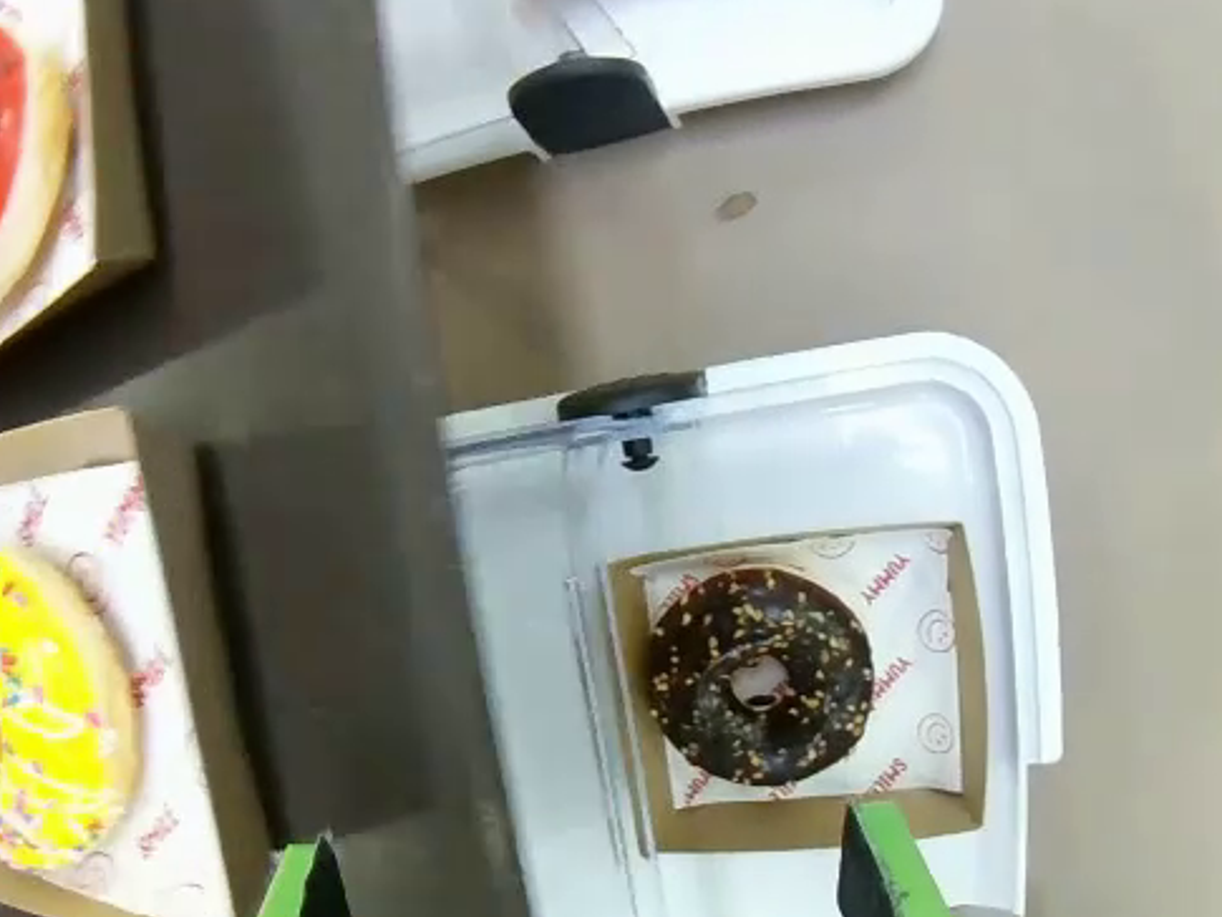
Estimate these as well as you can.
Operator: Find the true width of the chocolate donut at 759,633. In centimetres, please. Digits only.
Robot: 9.1
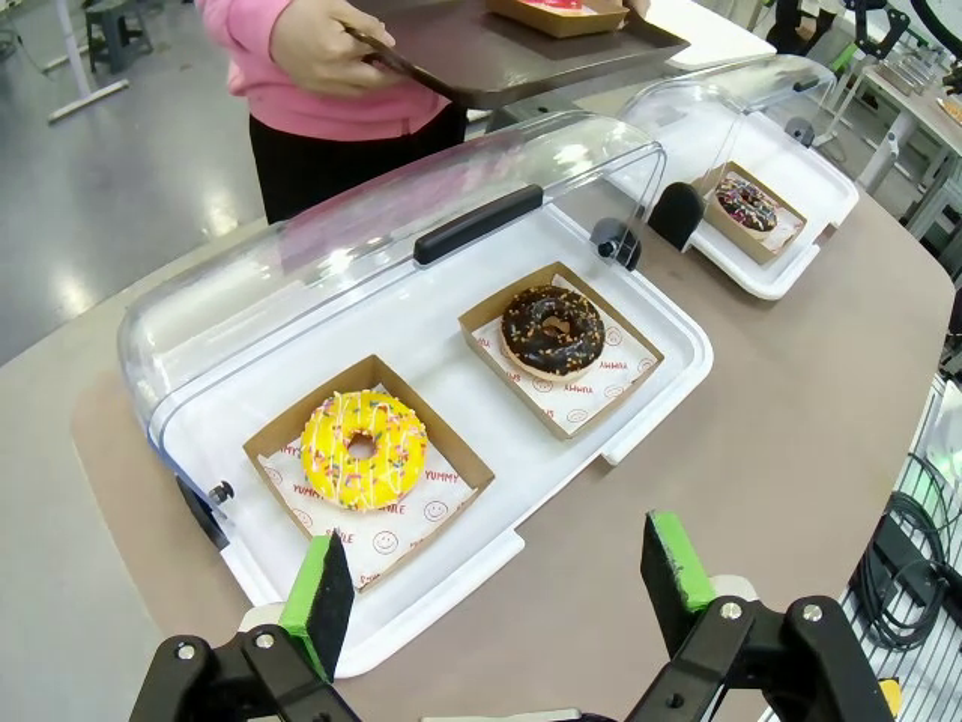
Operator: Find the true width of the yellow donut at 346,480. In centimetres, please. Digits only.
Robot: 9.3
